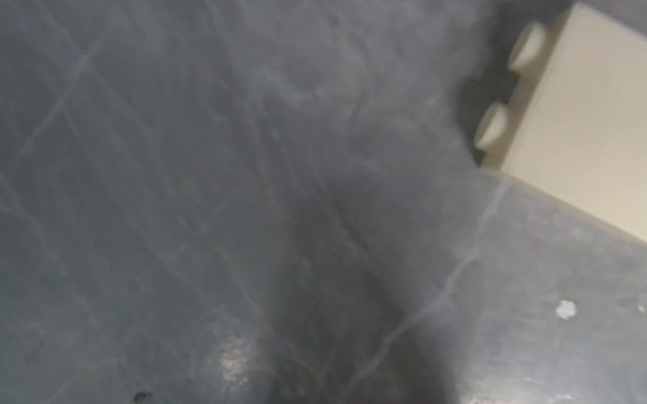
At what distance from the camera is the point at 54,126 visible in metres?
0.10

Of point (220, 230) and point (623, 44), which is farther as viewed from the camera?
point (220, 230)

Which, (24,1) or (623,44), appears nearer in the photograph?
(623,44)

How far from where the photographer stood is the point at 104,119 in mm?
101

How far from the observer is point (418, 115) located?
0.09 m

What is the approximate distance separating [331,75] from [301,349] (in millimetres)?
61

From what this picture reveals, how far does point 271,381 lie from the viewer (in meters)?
0.10

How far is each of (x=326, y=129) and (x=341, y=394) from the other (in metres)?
0.06

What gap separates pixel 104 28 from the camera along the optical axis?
0.10 metres

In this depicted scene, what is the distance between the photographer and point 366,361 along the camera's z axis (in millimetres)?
97

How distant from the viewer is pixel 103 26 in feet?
0.33

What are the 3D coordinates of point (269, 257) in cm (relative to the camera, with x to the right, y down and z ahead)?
(-1.3, 1.3, 9.9)

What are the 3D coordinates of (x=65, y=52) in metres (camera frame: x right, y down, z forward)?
(-0.056, -0.030, 0.101)

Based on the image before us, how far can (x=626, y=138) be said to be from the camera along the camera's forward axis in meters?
0.07

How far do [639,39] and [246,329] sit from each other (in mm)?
101

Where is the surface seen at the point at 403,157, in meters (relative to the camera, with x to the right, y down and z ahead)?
(0.019, -0.009, 0.094)

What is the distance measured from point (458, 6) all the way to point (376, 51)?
2.0 cm

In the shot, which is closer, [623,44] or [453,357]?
[623,44]

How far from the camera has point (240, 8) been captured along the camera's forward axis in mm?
96

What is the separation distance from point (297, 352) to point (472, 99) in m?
0.07

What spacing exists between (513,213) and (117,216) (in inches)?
3.67
